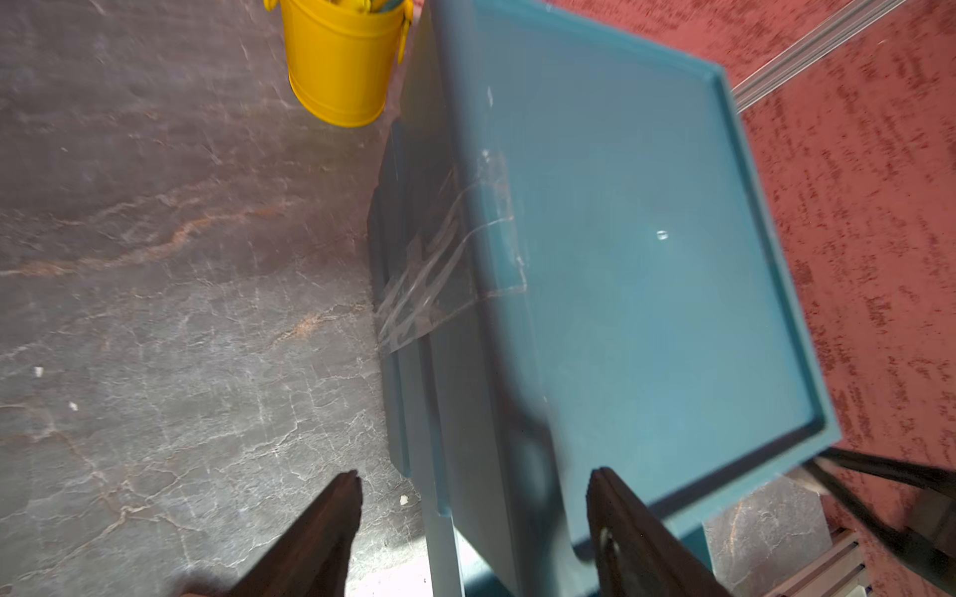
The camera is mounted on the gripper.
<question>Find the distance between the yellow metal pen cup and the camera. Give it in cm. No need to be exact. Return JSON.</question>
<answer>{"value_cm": 26}</answer>
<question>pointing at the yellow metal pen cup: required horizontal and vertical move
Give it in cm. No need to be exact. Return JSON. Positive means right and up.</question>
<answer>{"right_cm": -10, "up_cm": 13}</answer>
